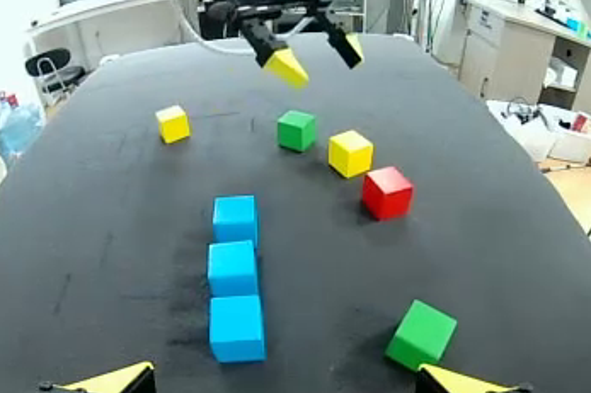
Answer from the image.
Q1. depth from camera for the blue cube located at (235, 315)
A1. 20.8 cm.

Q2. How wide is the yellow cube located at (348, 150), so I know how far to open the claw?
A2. 4.1 cm.

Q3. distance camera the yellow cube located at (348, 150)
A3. 31.6 cm.

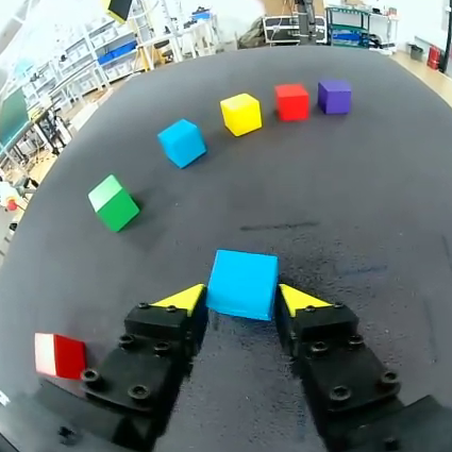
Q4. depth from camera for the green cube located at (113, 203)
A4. 15.1 cm.

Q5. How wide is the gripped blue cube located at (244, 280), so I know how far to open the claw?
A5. 3.1 cm.

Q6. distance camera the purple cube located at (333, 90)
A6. 20.5 cm.

